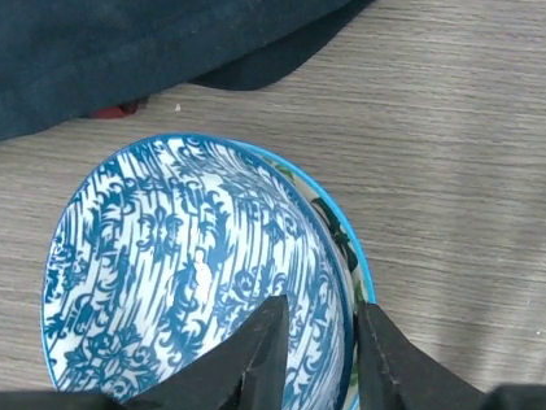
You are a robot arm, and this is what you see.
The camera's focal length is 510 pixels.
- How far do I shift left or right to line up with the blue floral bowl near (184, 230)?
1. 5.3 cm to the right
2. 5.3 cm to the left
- 2
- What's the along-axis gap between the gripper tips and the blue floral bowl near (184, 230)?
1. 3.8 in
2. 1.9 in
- 2
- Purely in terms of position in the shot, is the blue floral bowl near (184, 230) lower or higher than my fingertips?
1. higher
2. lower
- 1
